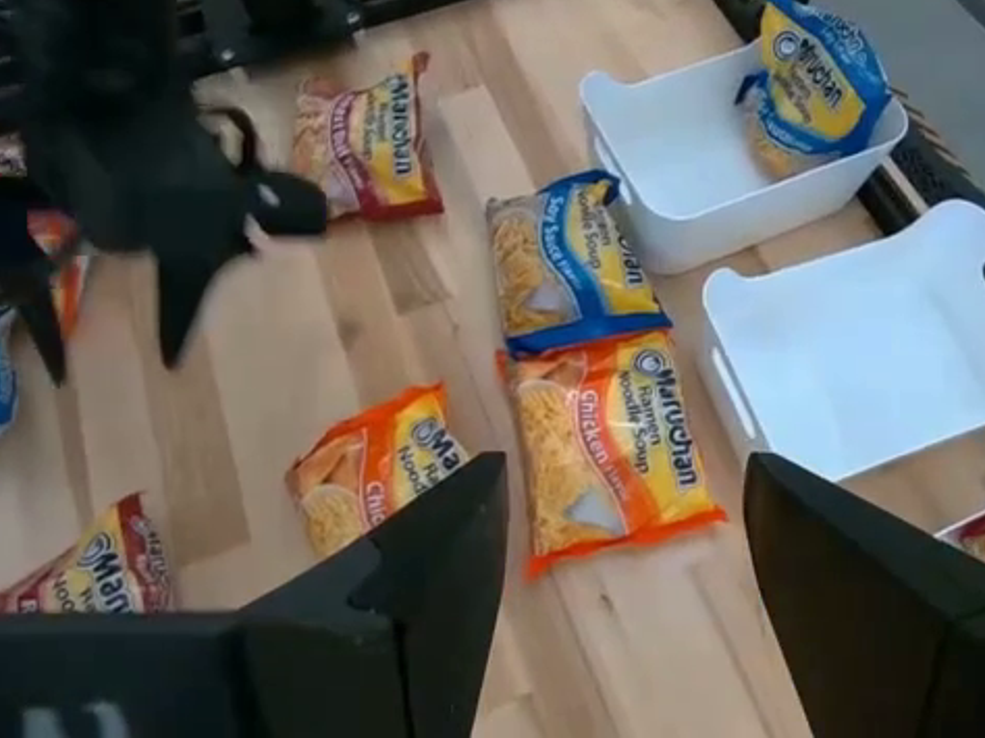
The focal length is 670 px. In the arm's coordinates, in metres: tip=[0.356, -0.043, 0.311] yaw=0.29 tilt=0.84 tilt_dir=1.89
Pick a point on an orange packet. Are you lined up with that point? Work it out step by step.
Orange packet: at (609, 458)
Going straight down, the gripper lands at: (604, 653)
Gap right in the picture: about 0.004 m
Gap up in the picture: about 0.104 m
Picture right, in the arm's axes = (cos(yaw), sin(yaw)) = (cos(0.29), sin(0.29)) = (0.958, 0.286)
Picture up, in the arm's axes = (-sin(yaw), cos(yaw)) = (-0.286, 0.958)
Move = gap right * picture right + gap up * picture up = 0.004 * (0.958, 0.286) + 0.104 * (-0.286, 0.958) = (-0.026, 0.101) m
Goal = tip + move = (0.356, -0.043) + (-0.026, 0.101) = (0.330, 0.058) m
Distance to move = sqrt((-0.026)^2 + 0.101^2) = 0.104 m
Lined up (within 0.02 m)? 0.104 >= 0.02, so no
